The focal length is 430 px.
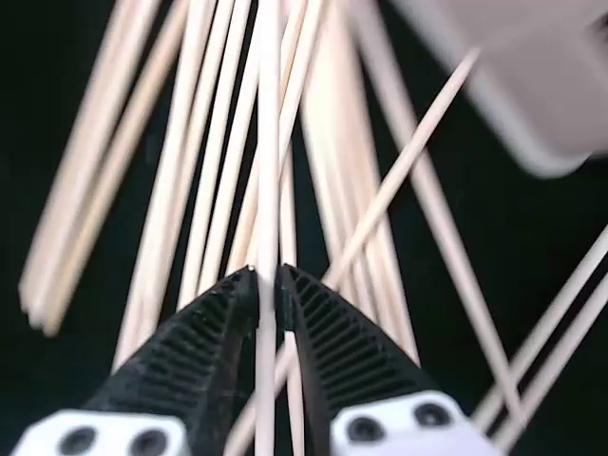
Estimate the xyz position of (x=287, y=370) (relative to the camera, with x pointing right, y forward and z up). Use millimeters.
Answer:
(-4, 167, -58)

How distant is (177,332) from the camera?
0.329ft

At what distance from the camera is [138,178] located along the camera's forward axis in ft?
0.54

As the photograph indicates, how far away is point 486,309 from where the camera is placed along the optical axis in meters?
0.17

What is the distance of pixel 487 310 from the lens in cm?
17.2

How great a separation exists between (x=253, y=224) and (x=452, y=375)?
0.10 meters

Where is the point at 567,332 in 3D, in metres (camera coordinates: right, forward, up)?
(0.108, 0.174, -0.045)

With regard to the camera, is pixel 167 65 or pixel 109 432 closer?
pixel 109 432

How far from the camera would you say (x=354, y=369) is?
9.1 centimetres

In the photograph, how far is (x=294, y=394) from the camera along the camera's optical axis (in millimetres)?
167

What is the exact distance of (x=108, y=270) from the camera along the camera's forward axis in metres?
0.17

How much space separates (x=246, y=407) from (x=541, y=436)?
0.390 feet

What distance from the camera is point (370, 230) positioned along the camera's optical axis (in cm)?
16.7

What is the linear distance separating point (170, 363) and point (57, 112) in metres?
0.12

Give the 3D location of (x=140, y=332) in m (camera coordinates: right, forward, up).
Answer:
(-0.060, 0.165, -0.042)

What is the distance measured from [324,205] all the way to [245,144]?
0.04 m

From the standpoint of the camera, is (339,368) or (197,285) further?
(197,285)

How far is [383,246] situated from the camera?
16.7 centimetres

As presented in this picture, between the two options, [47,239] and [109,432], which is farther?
[47,239]

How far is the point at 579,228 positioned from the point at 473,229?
43 mm

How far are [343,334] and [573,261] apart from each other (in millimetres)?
124
